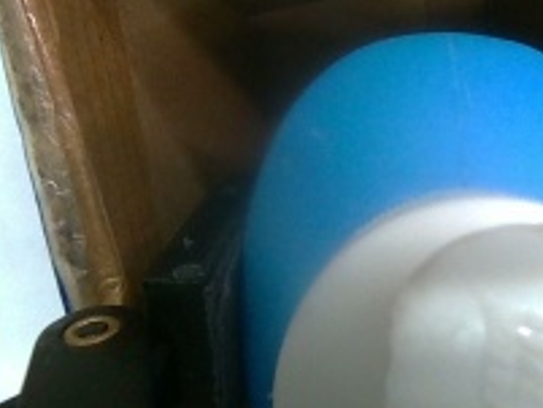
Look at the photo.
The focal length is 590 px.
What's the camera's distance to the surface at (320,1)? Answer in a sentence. The surface at (320,1) has a depth from the camera of 0.217 m.
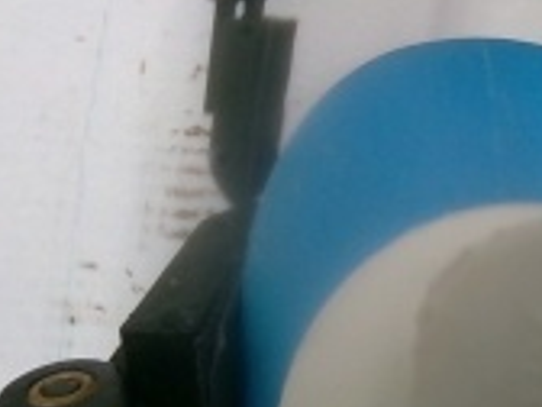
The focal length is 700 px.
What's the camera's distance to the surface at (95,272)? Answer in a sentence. The surface at (95,272) has a depth from the camera of 0.405 m.
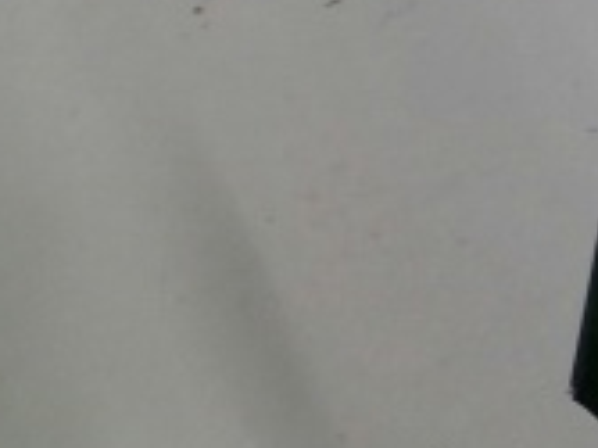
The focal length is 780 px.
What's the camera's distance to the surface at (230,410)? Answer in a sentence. The surface at (230,410) has a depth from the camera of 0.223 m.
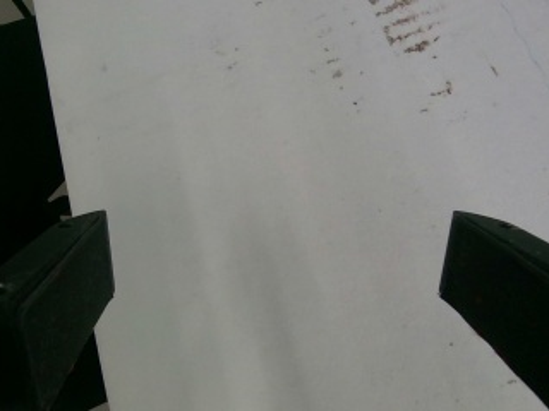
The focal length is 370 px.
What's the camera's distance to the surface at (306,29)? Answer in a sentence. The surface at (306,29) has a depth from the camera of 0.248 m.
